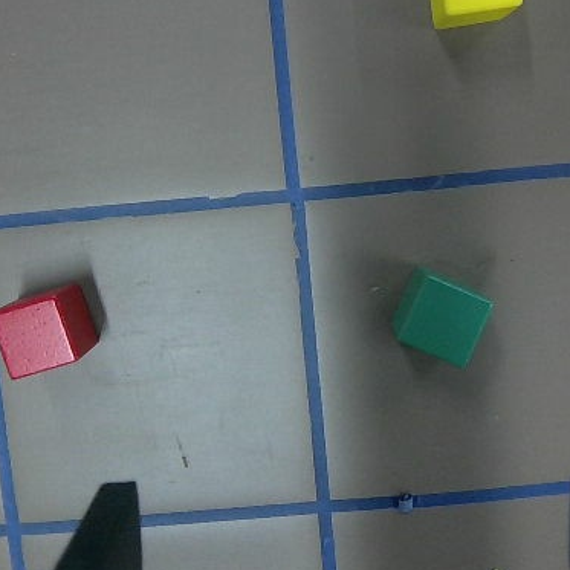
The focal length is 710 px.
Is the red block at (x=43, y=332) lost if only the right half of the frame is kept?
yes
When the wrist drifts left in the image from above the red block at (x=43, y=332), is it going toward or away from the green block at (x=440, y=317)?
away from
